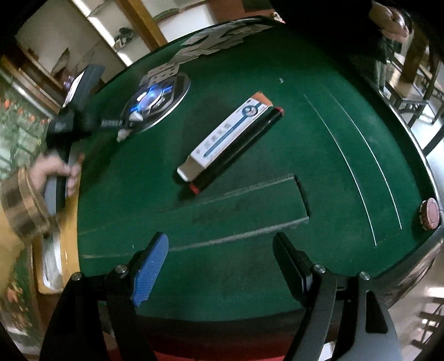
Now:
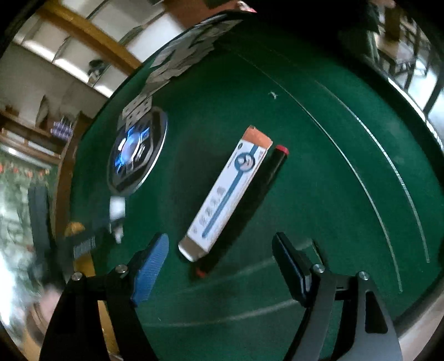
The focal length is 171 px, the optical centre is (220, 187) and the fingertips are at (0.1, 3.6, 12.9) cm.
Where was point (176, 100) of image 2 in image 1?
[201, 71]
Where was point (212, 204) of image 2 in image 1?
[218, 134]
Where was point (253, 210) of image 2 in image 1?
[250, 145]
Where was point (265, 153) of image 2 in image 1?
[266, 108]
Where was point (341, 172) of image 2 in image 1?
[323, 136]
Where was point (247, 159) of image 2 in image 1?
[252, 109]
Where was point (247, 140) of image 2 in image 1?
[255, 98]
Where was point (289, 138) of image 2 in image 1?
[286, 106]
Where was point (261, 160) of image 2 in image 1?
[262, 112]
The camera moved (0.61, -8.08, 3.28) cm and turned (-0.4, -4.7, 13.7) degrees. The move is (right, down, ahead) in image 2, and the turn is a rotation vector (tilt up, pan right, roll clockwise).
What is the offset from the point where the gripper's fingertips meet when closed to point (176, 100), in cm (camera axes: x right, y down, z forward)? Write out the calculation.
In image 1: (201, 71)
Lens distortion: too large to triangulate
Depth ≈ 27.2 cm
Right of the camera ≈ -8.0 cm
Down from the camera ≈ -15.7 cm
Offset = (right, down, depth) - fingertips = (-8.0, -15.7, 27.2) - (0.1, 3.6, 12.9) = (-8.1, -19.3, 14.3) cm
Between the fingers? no
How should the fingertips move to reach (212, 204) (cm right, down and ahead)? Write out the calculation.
In image 1: (218, 134)
Lens distortion: small
Corrected for the turn = (218, 134) rotated by (0.4, 4.7, -13.7) degrees = (219, 133)
Shift in y = 133 - 204 = -71 px
Pixels from centre = 133 - 187 = -54 px
Depth = (focal length * move down - pixels from centre * move ahead) / shift = (171 * (-8.08) - (-54) * 3.28) / (-71) = (-1381.68 - (-177.12)) / (-71) = -1204.56 / (-71) = 17.0 cm
Right of the camera = (x - centre x) * depth / focal length = (212 - 220) * 17.0 / 171 = -0.8 cm
Down from the camera = (y - centre y) * depth / focal length = (204 - 187) * 17.0 / 171 = 1.7 cm
Offset = (right, down, depth) - fingertips = (-0.8, 1.7, 17.0) - (0.1, 3.6, 12.9) = (-0.9, -1.9, 4.1) cm
Between the fingers? no
